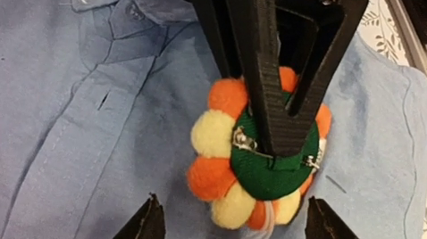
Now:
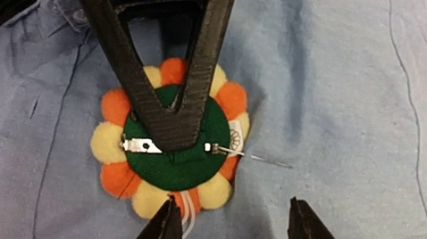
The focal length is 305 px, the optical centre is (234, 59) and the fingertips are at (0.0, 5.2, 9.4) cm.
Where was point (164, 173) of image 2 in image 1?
[259, 178]
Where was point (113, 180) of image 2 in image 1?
[206, 177]
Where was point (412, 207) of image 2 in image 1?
out of view
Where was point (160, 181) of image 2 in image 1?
[253, 186]
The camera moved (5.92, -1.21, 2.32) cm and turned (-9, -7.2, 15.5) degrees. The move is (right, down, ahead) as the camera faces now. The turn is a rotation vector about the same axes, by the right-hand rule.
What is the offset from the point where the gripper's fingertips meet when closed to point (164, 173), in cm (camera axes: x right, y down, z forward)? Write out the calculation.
Same point in image 1: (259, 178)
Lens distortion: significant, but it mostly cancels in the depth
With the camera's turn undone = (259, 178) rotated by (9, 7.2, -15.5) degrees = (320, 113)
Shift in x = 320 - 164 = 156 px
Pixels from centre = 320 - 234 = 86 px
Depth = (focal length · move right - pixels from centre · move ahead) / shift = (305 · 5.92 - 86 · 2.32) / 156 = (1805.6 - 199.52) / 156 = 1606.08 / 156 = 10.3 cm
Right of the camera ≈ -2.5 cm
Down from the camera ≈ 4.1 cm
Offset = (right, down, depth) - fingertips = (-2.5, 4.1, 10.3) - (0.0, 5.2, 9.4) = (-2.5, -1.1, 0.9) cm
Is that point where the fingertips would close? maybe
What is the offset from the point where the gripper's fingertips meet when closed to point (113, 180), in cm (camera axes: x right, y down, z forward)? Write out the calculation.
Same point in image 1: (206, 177)
Lens distortion: too large to triangulate
Depth ≈ 10.3 cm
Right of the camera ≈ -4.6 cm
Down from the camera ≈ 4.6 cm
Offset = (right, down, depth) - fingertips = (-4.6, 4.6, 10.3) - (0.0, 5.2, 9.4) = (-4.6, -0.6, 0.9) cm
Is that point where the fingertips would close? maybe
